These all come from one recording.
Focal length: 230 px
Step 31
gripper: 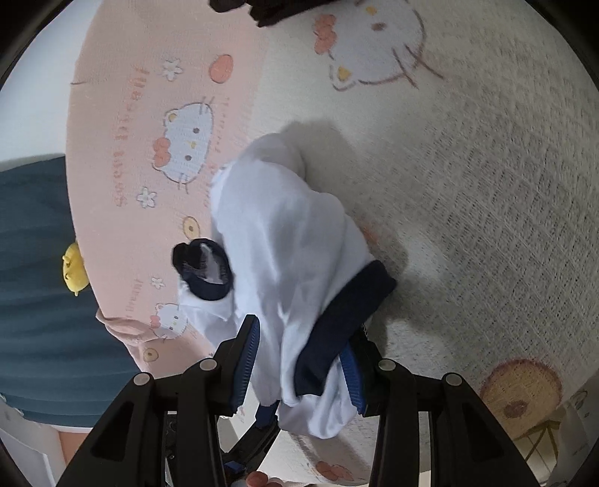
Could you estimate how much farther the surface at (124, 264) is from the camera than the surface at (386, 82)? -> approximately 17.9 inches
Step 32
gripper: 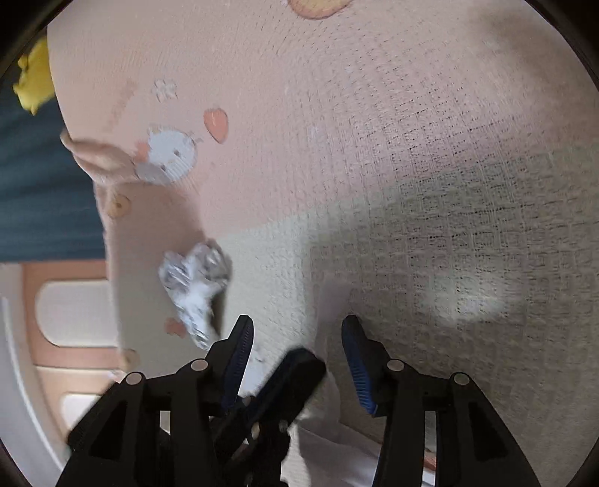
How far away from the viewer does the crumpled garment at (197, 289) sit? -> approximately 11.8 inches
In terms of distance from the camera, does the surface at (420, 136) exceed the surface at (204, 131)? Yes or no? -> no
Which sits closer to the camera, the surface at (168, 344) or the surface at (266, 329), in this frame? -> the surface at (266, 329)
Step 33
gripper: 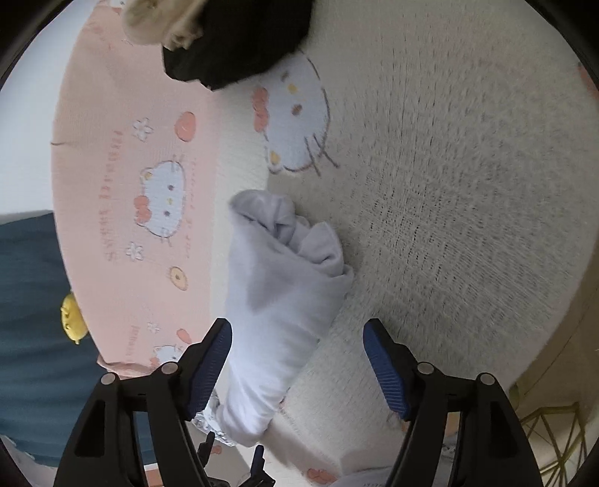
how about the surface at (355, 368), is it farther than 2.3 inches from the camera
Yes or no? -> yes
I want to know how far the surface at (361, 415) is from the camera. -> approximately 5.1 inches
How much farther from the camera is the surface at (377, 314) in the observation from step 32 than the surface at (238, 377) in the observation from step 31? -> 1.1 inches
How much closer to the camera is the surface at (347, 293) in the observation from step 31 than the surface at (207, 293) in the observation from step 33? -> 11.3 inches
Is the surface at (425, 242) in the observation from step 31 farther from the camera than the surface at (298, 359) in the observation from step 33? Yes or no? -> no
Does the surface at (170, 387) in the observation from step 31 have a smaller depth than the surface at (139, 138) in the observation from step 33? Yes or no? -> yes
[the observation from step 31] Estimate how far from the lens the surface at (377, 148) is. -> approximately 4.3 inches
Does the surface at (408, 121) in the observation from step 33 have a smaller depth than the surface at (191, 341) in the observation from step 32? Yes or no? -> yes
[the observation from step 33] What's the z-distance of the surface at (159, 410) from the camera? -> approximately 1.9 inches
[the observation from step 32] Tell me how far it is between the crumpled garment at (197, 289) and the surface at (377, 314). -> approximately 10.6 inches
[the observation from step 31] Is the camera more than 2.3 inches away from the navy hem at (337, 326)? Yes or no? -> yes
